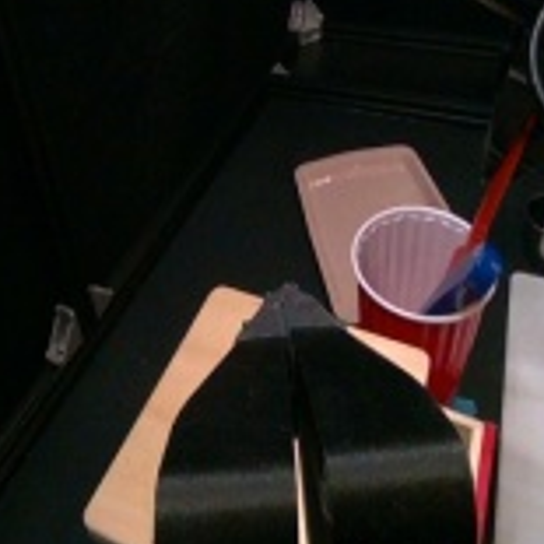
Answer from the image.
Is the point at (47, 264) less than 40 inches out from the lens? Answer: yes
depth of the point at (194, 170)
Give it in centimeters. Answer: 65.6 centimeters
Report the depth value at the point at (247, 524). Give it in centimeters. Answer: 7.2 centimeters
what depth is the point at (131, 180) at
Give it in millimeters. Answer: 564 millimeters
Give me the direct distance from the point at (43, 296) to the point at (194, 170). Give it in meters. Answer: 0.232 meters
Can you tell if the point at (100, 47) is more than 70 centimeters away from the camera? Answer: no
